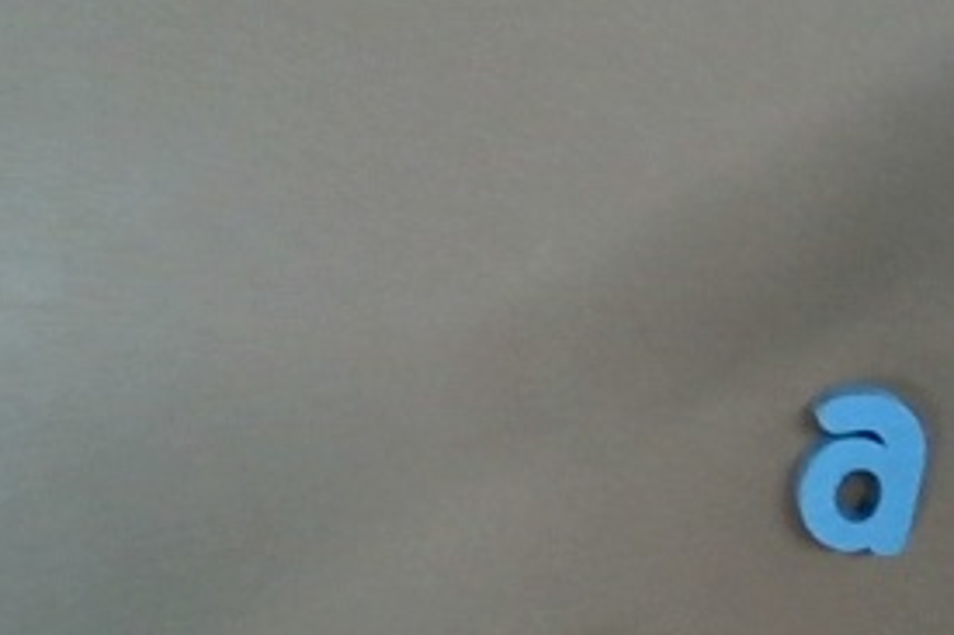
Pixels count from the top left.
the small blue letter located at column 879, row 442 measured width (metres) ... 0.024
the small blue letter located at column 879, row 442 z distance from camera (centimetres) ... 27.2
